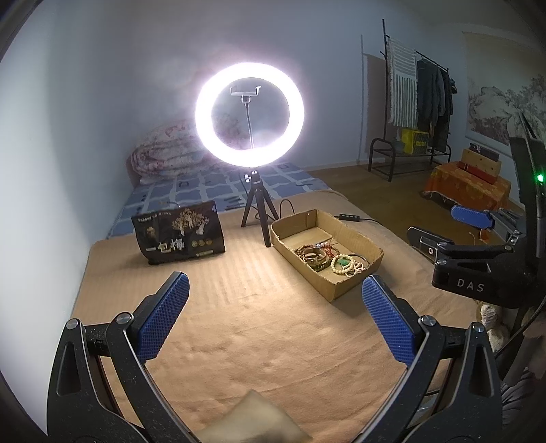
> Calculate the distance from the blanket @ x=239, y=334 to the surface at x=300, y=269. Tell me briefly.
I'd say 200 millimeters.
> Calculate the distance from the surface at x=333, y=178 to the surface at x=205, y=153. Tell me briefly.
I'd say 1219 millimeters.
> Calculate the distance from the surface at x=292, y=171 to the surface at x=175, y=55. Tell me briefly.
I'd say 1288 millimeters.
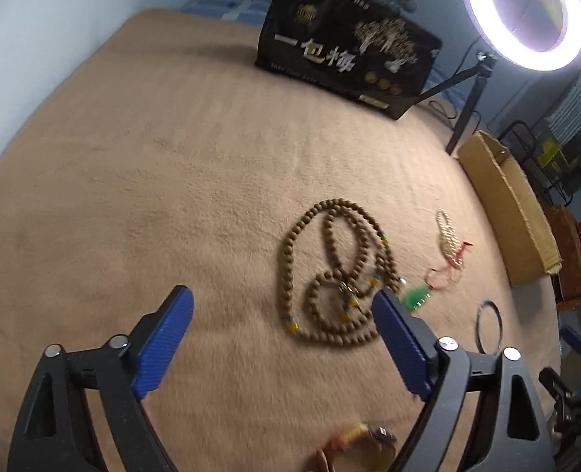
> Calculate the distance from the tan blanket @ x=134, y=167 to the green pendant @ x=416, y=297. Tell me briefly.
I'd say 263 millimeters.
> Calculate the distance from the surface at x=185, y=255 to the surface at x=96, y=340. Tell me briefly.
I'd say 86 millimeters.
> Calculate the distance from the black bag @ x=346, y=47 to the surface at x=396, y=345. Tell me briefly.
I'd say 340 millimeters.
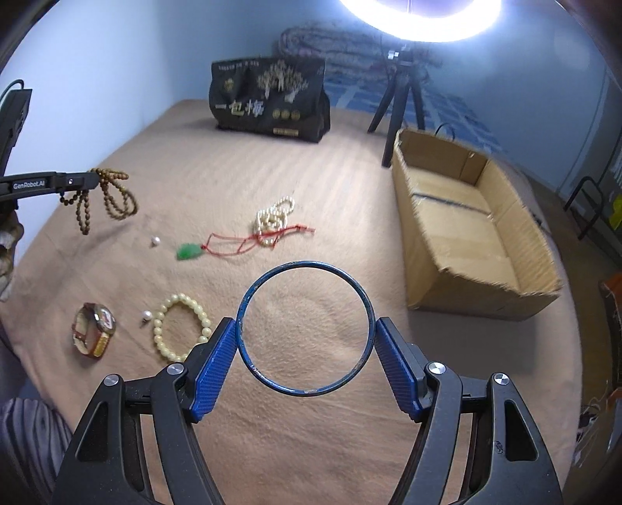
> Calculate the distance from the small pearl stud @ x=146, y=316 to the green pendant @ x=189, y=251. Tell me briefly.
I'd say 81 millimeters.
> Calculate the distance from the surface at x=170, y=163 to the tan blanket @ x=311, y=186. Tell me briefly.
I'd say 255 millimeters.
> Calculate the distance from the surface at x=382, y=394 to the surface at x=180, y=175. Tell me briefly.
I'd say 378 millimeters.
